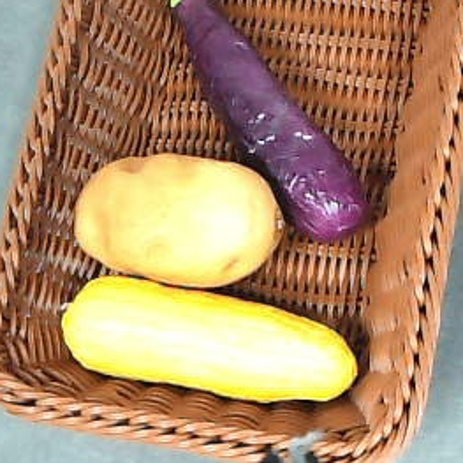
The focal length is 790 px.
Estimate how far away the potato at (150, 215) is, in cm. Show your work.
True size: about 9.1 cm
Edges: (76, 204), (280, 235)
Apparent size = sqrt((280 - 76)^2 + (235 - 204)^2) = 206 px
Distance = focal length * true size / apparent size = 790 * 9.1 / 206 = 34.9 cm
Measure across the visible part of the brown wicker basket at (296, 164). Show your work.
True size: about 18.7 cm
Edges: (34, 119), (459, 192)
Apparent size = sqrt((459 - 34)^2 + (192 - 119)^2) = 431 px
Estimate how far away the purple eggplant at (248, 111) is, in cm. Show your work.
True size: about 3.0 cm
Edges: (227, 127), (282, 88)
Apparent size = sqrt((282 - 227)^2 + (127 - 88)^2) = 67 px
Distance = focal length * true size / apparent size = 790 * 3.0 / 67 = 35.4 cm
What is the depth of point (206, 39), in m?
0.371
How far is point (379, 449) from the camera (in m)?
0.307
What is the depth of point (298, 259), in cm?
38.4
